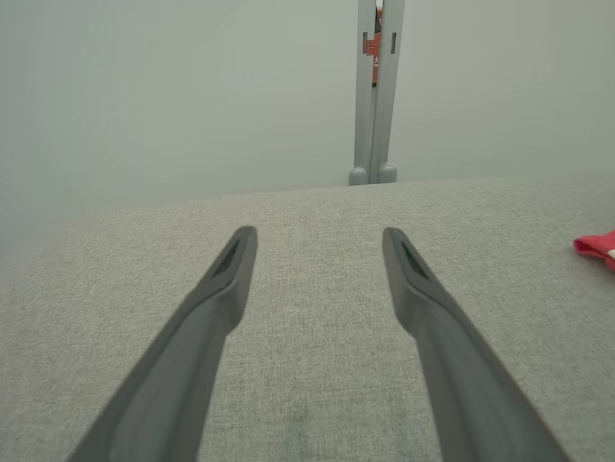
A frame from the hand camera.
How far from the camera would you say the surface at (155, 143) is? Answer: The surface at (155, 143) sits about 626 mm away.
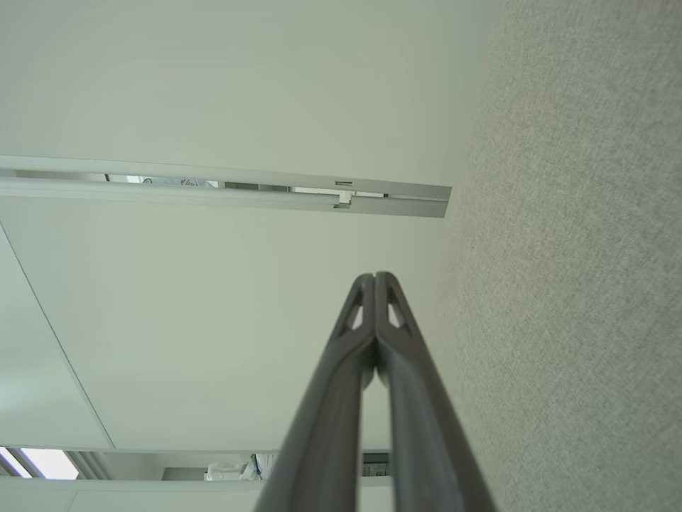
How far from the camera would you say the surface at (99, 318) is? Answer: The surface at (99, 318) sits about 971 mm away.
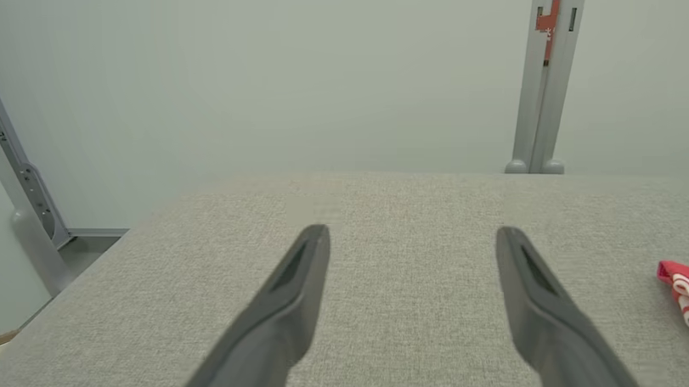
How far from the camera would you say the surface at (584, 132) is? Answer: The surface at (584, 132) sits about 705 mm away.
